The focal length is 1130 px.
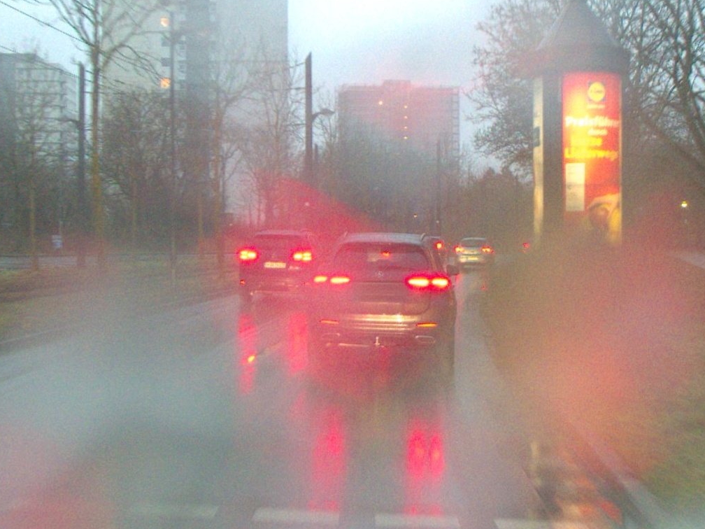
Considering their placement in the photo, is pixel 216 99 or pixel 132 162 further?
pixel 132 162

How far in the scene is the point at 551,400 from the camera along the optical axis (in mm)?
10638

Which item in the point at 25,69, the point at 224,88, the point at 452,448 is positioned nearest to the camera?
the point at 452,448

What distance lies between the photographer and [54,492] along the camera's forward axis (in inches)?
280

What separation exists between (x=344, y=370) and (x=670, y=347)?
13.6 ft

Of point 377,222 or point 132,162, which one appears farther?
point 132,162

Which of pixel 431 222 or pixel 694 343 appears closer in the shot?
pixel 431 222

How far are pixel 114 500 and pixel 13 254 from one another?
67.3m

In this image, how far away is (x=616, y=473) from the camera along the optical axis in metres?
7.73

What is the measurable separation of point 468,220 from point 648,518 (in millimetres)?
6790

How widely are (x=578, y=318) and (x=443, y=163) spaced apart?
19.4 feet

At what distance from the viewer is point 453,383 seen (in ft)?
42.7

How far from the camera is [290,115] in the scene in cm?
4161

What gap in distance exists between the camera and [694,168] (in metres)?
22.7

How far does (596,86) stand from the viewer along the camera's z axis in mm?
18050

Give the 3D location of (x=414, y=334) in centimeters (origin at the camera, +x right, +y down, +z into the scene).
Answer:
(72, 77, 1313)

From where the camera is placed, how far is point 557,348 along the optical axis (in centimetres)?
1459

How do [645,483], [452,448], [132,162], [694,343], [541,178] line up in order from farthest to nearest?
[132,162], [541,178], [694,343], [452,448], [645,483]

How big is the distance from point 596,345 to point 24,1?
40.9ft

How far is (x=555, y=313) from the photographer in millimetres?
18329

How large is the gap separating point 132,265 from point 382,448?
1620 inches

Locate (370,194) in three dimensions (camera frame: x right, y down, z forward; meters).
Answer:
(0.21, -0.78, 13.22)

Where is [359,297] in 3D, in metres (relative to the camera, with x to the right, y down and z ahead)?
(0.08, 0.36, 13.05)
